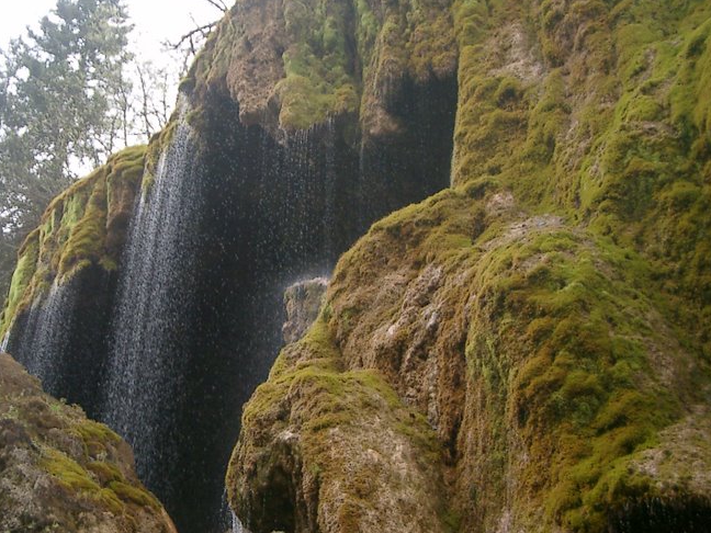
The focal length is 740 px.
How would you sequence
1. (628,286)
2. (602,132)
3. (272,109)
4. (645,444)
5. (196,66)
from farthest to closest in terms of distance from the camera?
(196,66), (272,109), (602,132), (628,286), (645,444)

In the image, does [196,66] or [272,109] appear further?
[196,66]

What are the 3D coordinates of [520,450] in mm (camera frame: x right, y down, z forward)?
(1152, 1288, 5431)

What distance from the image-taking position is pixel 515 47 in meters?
10.1

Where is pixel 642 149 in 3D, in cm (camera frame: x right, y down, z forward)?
(259, -107, 689)

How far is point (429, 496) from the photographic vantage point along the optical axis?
19.5 feet

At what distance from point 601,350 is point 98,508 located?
6718 mm

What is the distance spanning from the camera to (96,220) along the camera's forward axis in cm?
1757

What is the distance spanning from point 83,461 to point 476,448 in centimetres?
670

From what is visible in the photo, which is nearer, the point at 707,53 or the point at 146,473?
the point at 707,53

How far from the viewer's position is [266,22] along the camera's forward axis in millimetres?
14604

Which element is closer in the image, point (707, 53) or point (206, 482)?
point (707, 53)

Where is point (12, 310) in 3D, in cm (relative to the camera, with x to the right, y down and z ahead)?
(-913, 119, 1906)

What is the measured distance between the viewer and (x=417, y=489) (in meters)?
5.92

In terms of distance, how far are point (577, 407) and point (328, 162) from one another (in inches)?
341

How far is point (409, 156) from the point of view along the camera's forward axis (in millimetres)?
12278

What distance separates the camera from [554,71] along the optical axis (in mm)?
9121

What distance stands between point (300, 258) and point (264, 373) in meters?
3.23

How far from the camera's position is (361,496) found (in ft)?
18.4

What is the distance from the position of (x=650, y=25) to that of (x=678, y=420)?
5.02 m

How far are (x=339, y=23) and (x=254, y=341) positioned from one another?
7.41 metres

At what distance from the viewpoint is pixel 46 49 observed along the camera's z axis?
3211cm

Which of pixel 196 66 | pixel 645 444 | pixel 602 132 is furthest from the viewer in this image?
pixel 196 66
